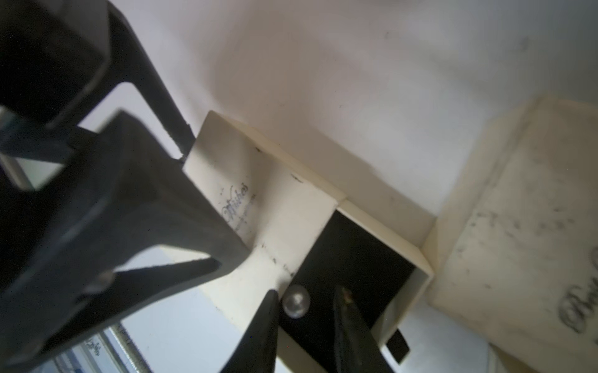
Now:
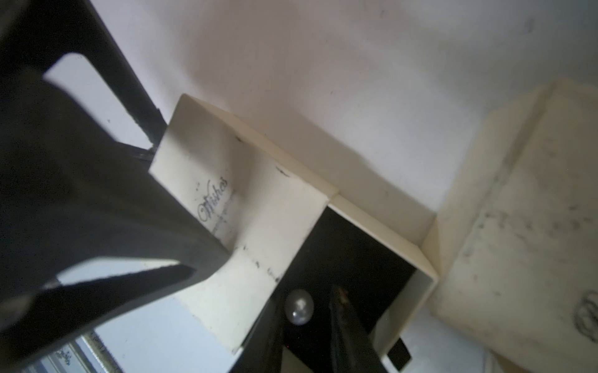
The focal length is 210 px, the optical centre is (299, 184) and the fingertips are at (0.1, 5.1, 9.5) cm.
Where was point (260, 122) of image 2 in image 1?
[276, 134]
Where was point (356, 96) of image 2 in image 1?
[363, 110]
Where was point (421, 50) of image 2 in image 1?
[423, 66]
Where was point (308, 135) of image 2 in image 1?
[319, 146]
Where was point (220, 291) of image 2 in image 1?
[241, 284]
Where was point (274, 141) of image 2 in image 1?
[288, 151]
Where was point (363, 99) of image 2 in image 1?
[370, 111]
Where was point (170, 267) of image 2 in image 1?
[200, 261]
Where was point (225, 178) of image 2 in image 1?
[246, 184]
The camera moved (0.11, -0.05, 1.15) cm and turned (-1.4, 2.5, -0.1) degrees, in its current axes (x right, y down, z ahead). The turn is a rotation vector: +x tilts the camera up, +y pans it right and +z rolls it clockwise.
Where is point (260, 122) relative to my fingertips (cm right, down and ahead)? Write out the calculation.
Match in image 1: (276, 134)
Lens distortion: small
Corrected for the turn = (276, 134) rotated by (1.4, -2.5, 0.1) degrees = (267, 128)
Disparity in x = 267 − 260 = 7 px, too small to triangulate
Depth ≈ 11.6 cm
Right of the camera ≈ -2.2 cm
Down from the camera ≈ -3.2 cm
From the fingertips = (right, down, depth) − fingertips = (-2.2, -3.2, 11.6) − (0.1, 5.1, 9.5) = (-2.3, -8.3, 2.1) cm
Between the fingers? no
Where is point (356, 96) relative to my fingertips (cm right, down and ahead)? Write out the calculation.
Match in image 1: (363, 110)
Lens distortion: small
Corrected for the turn = (363, 110) rotated by (1.4, -2.5, 0.1) degrees = (354, 105)
Disparity in y = 105 − 96 = 9 px, too small to triangulate
Depth ≈ 10.2 cm
Right of the camera ≈ 2.8 cm
Down from the camera ≈ -4.0 cm
From the fingertips = (right, down, depth) − fingertips = (2.8, -4.0, 10.2) − (0.1, 5.1, 9.5) = (2.7, -9.1, 0.7) cm
Between the fingers? no
